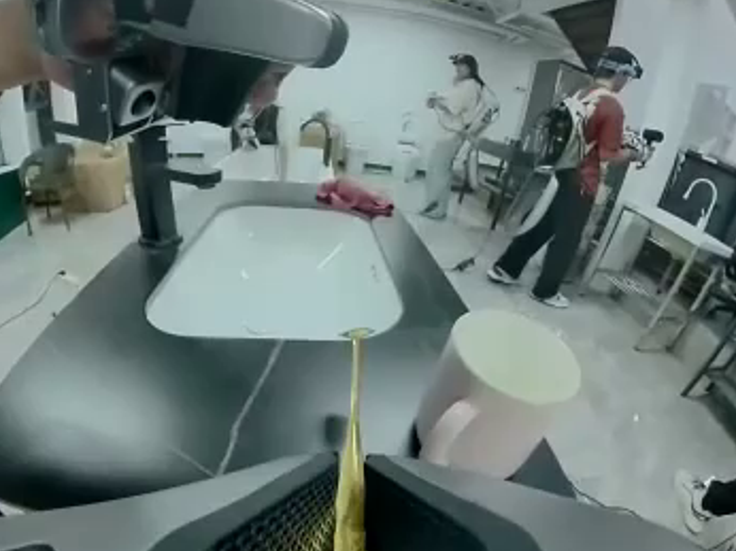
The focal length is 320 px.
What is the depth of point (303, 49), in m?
0.108
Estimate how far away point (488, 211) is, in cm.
372.9
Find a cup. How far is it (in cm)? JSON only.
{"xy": [505, 379], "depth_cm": 15.8}
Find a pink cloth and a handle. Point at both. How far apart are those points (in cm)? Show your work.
Pink cloth: pixel (339, 192), depth: about 67.1 cm
Handle: pixel (462, 413), depth: about 15.2 cm
Difference in the image plane: about 29.5 cm
Depth difference = 67.1 - 15.2 = 51.9 cm
Distance = sqrt(difference in the image plane^2 + depth difference^2) = sqrt(29.5^2 + 51.9^2) = 59.7 cm
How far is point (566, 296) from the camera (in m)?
2.145
